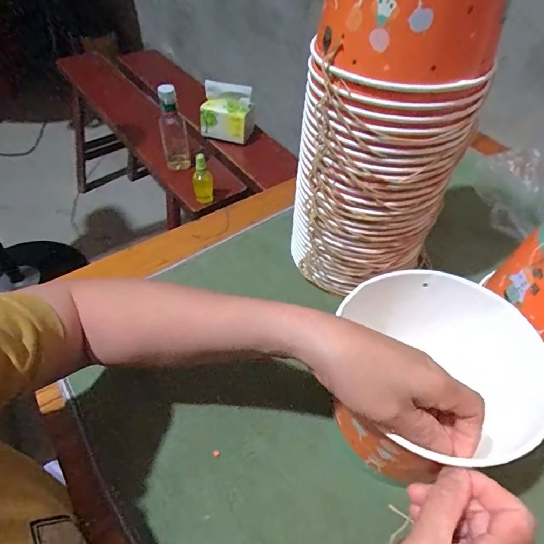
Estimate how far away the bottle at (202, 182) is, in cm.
92.7
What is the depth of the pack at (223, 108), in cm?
110.6
